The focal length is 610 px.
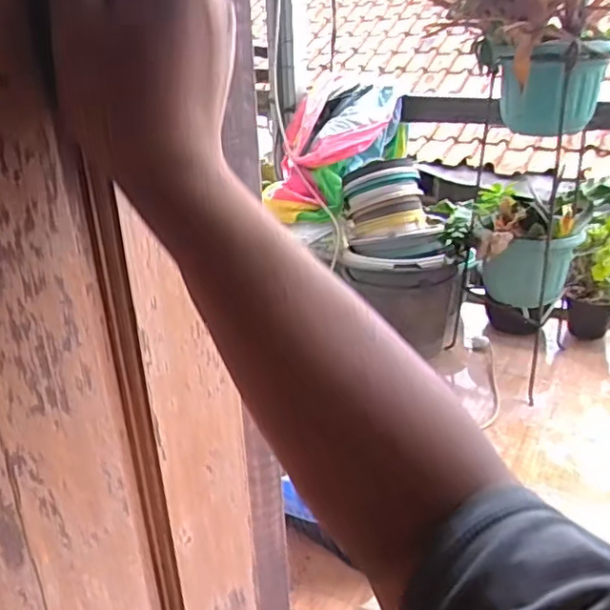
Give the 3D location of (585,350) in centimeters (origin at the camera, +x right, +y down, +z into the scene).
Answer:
(81.3, 13.1, 178.0)

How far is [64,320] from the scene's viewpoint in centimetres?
32.9

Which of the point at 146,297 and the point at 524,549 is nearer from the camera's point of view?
the point at 524,549

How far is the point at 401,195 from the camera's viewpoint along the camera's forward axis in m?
1.602

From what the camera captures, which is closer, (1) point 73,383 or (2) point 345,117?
(1) point 73,383

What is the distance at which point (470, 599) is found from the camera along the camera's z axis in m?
0.254

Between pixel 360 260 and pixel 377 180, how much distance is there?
222 millimetres

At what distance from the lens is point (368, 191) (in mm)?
1619

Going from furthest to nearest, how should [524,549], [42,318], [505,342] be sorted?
[505,342] → [42,318] → [524,549]

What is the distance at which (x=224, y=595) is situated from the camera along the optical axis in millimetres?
529

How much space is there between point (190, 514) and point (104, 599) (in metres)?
0.083

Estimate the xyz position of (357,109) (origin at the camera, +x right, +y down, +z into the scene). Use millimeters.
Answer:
(148, -547, 1717)

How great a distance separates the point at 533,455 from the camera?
126.5cm

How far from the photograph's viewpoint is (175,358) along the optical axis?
0.411m

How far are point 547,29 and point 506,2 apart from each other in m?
0.186

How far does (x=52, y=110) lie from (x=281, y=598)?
618 millimetres

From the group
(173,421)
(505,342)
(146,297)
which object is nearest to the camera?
(146,297)

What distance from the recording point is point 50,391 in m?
0.329

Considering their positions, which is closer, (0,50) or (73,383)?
(0,50)

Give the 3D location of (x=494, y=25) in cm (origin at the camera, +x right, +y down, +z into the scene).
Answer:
(42.3, -62.5, 137.2)

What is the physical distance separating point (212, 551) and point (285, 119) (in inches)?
59.54

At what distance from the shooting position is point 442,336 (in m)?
1.670

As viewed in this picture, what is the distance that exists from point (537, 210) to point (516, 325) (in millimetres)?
347
